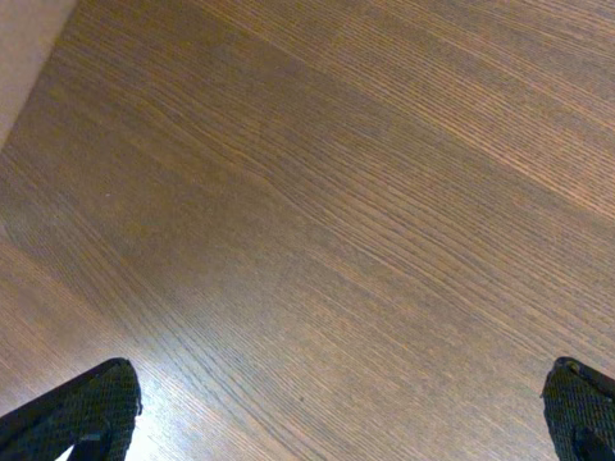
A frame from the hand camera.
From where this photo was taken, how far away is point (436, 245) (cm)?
Depth: 29.7 cm.

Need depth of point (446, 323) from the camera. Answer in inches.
Depth: 11.5 in.

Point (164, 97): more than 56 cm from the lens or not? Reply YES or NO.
NO

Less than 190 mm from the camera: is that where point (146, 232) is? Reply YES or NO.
NO

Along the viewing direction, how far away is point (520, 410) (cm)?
Point (520, 410) sits about 27.2 cm away.

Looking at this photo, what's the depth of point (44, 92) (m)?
0.424 m or so.

